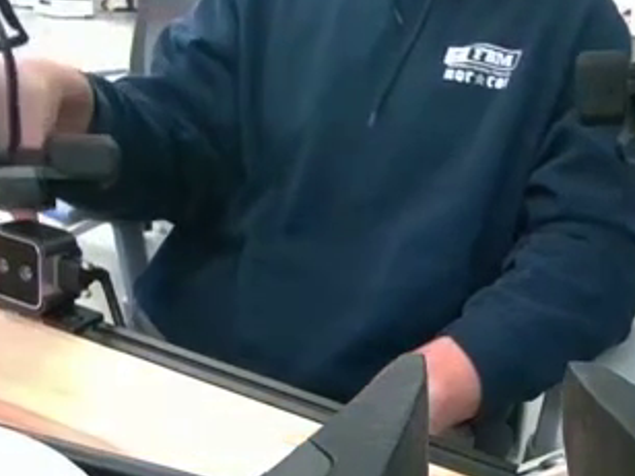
What's the straight distance from point column 236, row 450 over to the navy hooded sweatshirt at column 392, row 139?
approx. 27.0 centimetres
Which of point column 380, row 46 and point column 186, row 448 is at the front, depth-wise?
point column 186, row 448
Can you tell if point column 388, row 264 is closer to the camera than point column 236, row 450? Write 1 for yes and 0 for no.
0
Please tell me the depth of the navy hooded sweatshirt at column 392, row 139 as seen from the camera.
approx. 49.6 centimetres
Camera distance of point column 450, row 89?
approx. 48.5 centimetres
Is point column 345, row 11 nearer than 20 centimetres to the camera or not? Write 1 for yes and 0 for no.
0
How far does point column 62, row 431 lie from the point of view of this shot?
approx. 30.9 centimetres
Using depth, how far is point column 388, row 264 from point column 186, row 448?
approx. 22.2 centimetres
